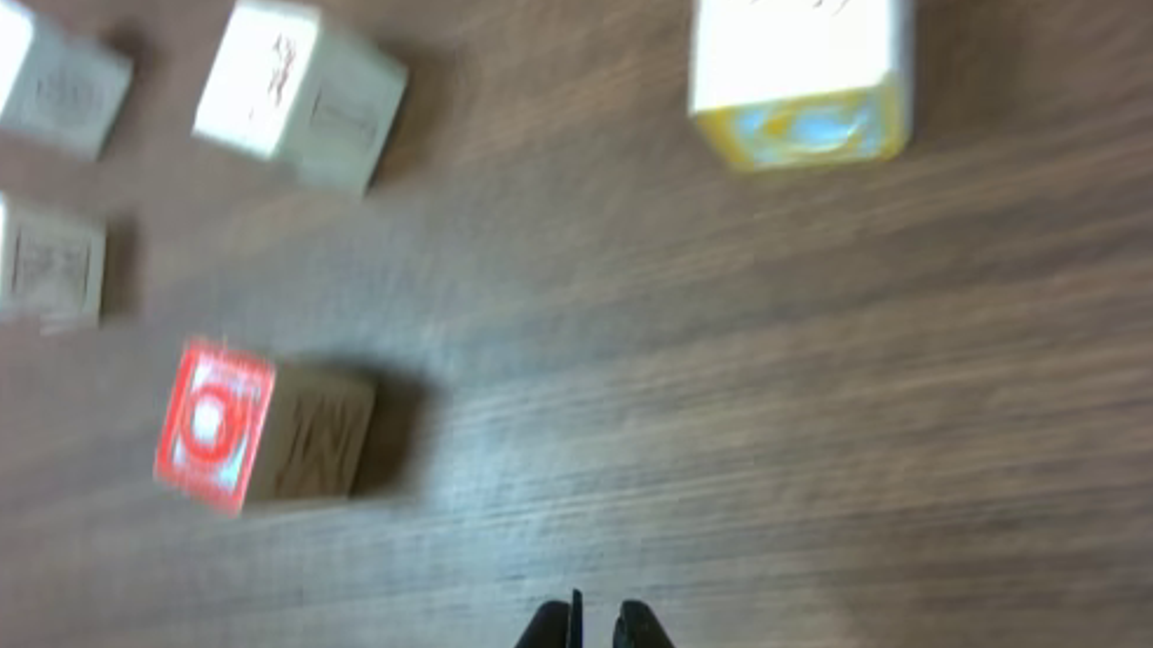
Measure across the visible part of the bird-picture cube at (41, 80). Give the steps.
Real size ≈ 3.2 cm
Endpoints: (20, 132), (62, 32)
Apparent size = sqrt((62 - 20)^2 + (132 - 32)^2) = 108 px
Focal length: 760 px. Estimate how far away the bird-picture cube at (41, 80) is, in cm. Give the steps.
Depth = focal length * real size / apparent size = 760 * 3.2 / 108 = 22.5 cm
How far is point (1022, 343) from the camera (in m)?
0.123
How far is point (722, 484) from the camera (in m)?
0.142
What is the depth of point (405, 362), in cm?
17.8
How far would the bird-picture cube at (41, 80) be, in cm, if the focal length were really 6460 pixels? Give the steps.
Depth = focal length * real size / apparent size = 6460 * 3.2 / 108 = 191.4 cm
